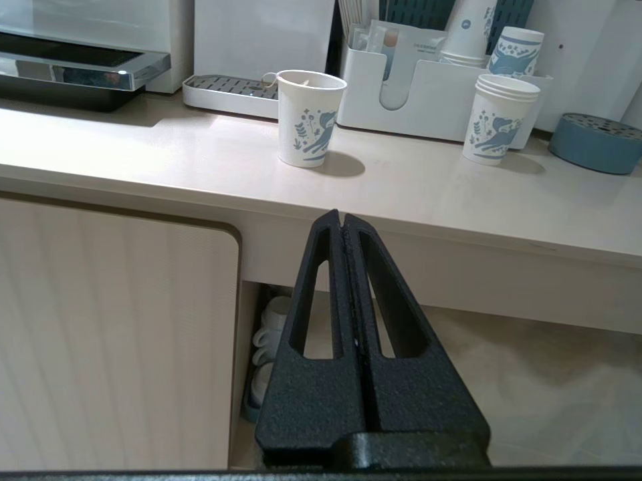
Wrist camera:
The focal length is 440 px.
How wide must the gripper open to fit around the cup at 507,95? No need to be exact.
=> 60 mm
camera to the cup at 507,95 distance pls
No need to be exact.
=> 517 mm
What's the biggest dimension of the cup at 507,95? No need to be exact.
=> 113 mm
